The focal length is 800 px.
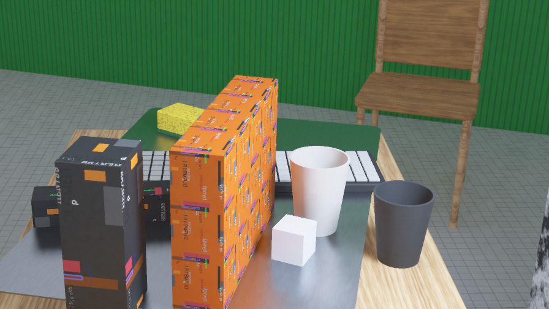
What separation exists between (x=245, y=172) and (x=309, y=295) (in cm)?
16.0

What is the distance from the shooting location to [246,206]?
3.076 feet

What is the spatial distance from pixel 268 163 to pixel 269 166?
12 mm

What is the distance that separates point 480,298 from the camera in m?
2.564

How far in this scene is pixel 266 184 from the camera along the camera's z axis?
105.0 cm

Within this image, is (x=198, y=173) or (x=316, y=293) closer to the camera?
(x=198, y=173)

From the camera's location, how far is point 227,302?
888mm

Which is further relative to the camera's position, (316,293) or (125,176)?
(316,293)

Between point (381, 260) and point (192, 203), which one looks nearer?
point (192, 203)

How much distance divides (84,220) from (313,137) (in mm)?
638

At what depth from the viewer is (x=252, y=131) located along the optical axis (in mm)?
924

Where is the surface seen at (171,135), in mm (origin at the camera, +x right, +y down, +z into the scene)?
(-177, -32, 1374)

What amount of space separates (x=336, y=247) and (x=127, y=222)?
31.4 centimetres

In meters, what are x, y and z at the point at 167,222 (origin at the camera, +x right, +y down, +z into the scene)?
(-0.144, 0.092, 1.077)

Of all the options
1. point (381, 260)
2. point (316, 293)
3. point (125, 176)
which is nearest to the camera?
point (125, 176)

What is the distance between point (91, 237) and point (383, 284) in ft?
1.149

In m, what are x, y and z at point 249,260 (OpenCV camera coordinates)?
(-0.031, 0.130, 0.990)

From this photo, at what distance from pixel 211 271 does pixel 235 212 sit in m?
0.071

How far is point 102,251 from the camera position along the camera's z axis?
824mm

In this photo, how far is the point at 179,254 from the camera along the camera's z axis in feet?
2.817

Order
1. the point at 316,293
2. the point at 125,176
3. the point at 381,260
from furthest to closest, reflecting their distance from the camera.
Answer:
the point at 381,260, the point at 316,293, the point at 125,176

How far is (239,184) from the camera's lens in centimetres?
88.9

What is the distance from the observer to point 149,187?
1.083m
